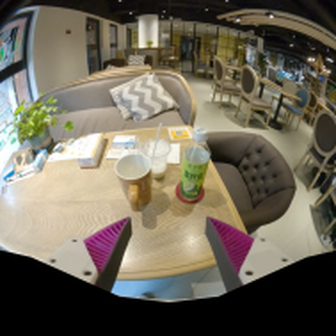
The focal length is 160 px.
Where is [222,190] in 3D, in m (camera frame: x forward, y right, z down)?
(0.473, 0.176, 0.075)

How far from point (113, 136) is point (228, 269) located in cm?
70.5

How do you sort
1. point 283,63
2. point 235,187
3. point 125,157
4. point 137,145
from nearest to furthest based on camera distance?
point 125,157 → point 137,145 → point 235,187 → point 283,63

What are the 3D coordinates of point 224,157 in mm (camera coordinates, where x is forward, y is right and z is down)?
(919, 352, -64)

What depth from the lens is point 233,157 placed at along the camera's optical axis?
901 millimetres

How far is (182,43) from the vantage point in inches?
176.18

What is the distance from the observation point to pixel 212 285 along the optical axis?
74.2 centimetres

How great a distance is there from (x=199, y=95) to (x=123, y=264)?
364.5 cm

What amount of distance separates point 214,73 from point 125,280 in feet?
11.078

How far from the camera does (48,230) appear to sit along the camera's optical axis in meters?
0.337

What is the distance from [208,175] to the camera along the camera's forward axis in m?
0.524

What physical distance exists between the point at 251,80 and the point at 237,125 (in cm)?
78.5

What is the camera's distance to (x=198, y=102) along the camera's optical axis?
2.937 meters

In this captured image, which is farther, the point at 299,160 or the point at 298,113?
the point at 298,113

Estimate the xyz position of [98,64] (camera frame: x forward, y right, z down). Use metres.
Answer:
(3.327, -1.982, -2.880)

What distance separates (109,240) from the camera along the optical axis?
0.101 meters

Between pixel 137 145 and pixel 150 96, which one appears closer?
pixel 137 145

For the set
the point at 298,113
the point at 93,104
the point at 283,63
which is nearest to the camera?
the point at 93,104

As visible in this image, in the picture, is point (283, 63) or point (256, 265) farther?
point (283, 63)

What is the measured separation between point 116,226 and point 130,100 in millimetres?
1279

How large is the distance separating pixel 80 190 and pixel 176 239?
0.341 metres

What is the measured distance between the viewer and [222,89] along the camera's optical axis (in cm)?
250.9

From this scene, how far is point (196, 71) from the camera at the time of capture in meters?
4.886
